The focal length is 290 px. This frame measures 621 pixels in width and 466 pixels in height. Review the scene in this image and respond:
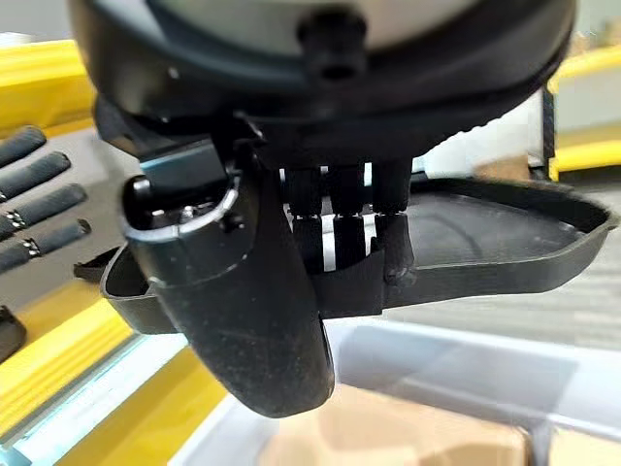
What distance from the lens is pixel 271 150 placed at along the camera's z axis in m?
0.07

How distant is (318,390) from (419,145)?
2.98 inches

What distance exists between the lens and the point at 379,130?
6.2cm

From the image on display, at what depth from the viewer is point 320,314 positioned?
0.13 meters

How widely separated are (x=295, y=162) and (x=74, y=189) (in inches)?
10.42

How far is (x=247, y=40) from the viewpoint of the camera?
1.76 inches

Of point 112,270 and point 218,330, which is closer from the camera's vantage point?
point 218,330

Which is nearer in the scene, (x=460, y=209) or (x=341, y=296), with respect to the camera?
(x=341, y=296)

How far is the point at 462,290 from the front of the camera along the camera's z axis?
5.18 inches

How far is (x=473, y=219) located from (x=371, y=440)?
0.28m

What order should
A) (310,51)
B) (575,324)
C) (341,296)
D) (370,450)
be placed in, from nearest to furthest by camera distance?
(310,51), (341,296), (370,450), (575,324)

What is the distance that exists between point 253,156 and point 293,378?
5.8 centimetres

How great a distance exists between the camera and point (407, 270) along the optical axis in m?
0.12

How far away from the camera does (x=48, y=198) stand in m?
0.23

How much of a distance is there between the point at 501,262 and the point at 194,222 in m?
0.13

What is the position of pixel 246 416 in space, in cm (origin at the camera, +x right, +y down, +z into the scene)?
(-8.5, 23.2, 39.2)

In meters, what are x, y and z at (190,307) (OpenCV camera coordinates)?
(-0.025, 0.013, 0.061)

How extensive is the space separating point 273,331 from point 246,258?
0.069 feet

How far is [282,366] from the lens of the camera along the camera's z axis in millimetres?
76

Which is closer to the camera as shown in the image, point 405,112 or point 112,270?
point 405,112

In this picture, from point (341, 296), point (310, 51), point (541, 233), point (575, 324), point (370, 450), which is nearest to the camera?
point (310, 51)

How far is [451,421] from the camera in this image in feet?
1.05

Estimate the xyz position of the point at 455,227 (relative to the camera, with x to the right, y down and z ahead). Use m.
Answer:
(0.100, -0.010, 0.201)
